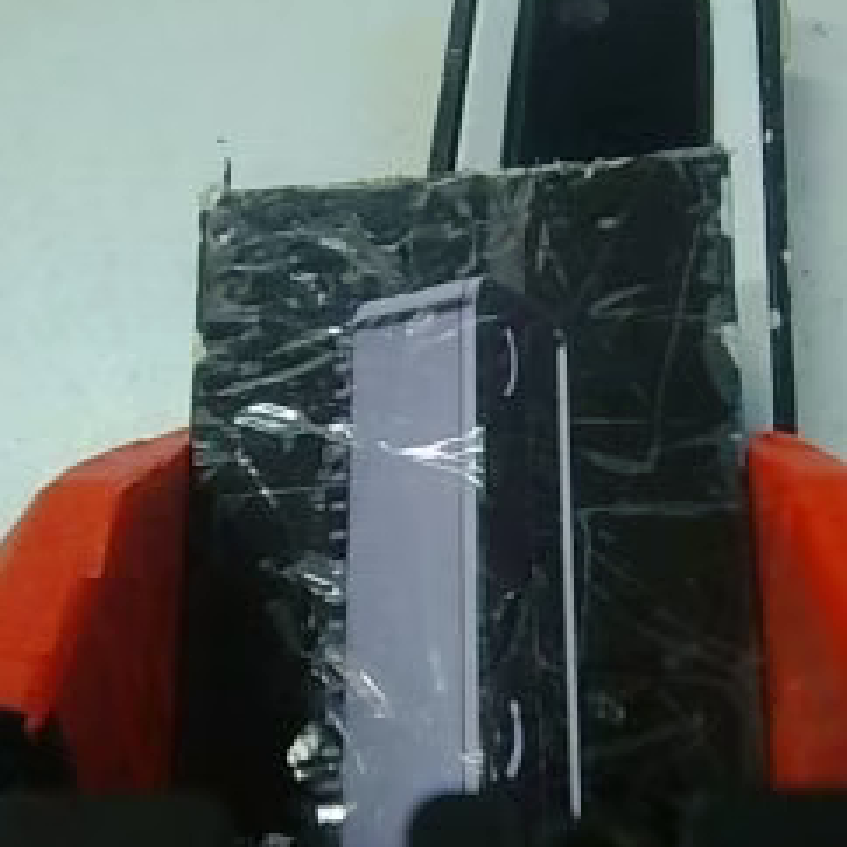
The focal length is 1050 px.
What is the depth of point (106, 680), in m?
0.091
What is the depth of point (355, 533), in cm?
11.0
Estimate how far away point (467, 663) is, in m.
0.102
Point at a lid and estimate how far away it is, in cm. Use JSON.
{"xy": [474, 505], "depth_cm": 10.7}
